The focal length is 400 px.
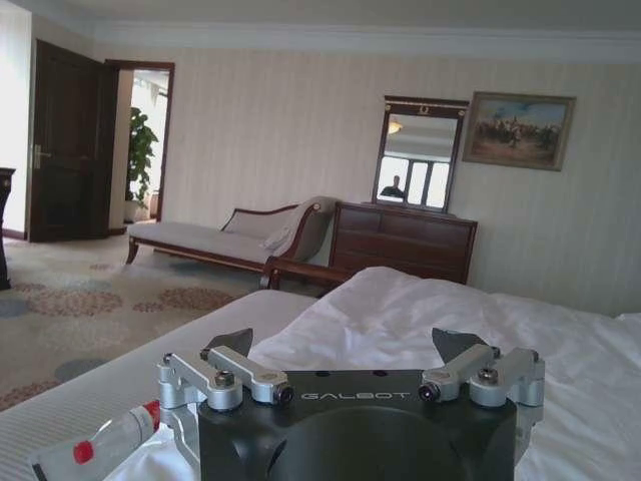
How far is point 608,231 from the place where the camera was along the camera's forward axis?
319.5 cm

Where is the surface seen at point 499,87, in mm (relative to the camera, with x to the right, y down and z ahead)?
(1499, -1346, 3322)

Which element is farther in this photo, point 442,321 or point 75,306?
point 75,306

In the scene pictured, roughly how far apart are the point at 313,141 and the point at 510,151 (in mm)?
1751

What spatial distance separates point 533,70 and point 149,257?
387.8 cm

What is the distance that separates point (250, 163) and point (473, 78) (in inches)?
86.47

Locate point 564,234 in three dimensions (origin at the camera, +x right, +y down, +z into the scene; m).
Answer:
(2.028, -0.096, 3.286)

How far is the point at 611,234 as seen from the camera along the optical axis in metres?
3.191

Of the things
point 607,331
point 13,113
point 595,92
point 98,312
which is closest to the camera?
point 607,331

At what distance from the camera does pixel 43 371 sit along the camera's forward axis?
1.676 meters

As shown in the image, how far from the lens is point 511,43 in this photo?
326.7cm

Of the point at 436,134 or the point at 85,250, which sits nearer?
the point at 436,134

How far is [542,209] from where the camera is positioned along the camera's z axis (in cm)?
331.7

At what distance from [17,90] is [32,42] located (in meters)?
0.465

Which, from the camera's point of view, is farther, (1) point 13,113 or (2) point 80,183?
(2) point 80,183

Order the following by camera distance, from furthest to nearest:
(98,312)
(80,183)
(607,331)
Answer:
(80,183) → (98,312) → (607,331)

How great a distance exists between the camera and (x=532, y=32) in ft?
10.473

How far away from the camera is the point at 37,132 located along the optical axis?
3.720 metres

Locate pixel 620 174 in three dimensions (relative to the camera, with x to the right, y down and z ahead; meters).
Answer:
(2.390, -0.574, 3.138)

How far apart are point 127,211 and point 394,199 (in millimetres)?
3658

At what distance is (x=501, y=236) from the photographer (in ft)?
11.238

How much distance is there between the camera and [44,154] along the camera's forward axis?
381.6 cm

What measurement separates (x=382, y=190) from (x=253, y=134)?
1.413m
